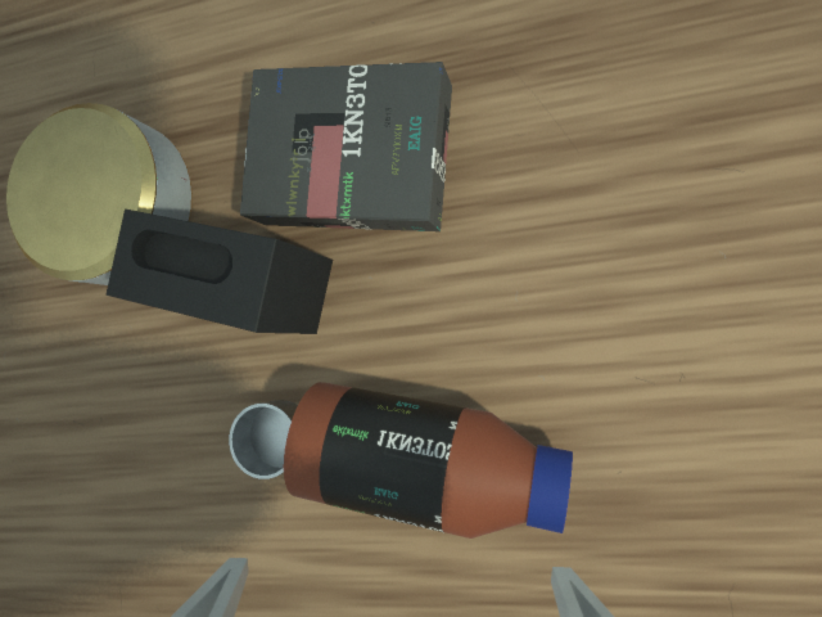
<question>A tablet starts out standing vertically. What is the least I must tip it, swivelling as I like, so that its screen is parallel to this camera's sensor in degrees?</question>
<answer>75</answer>
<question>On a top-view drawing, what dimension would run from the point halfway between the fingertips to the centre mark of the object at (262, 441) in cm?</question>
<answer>9</answer>
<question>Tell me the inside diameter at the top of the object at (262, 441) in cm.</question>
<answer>3</answer>
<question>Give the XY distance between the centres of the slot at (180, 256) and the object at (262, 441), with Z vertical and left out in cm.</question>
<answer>8</answer>
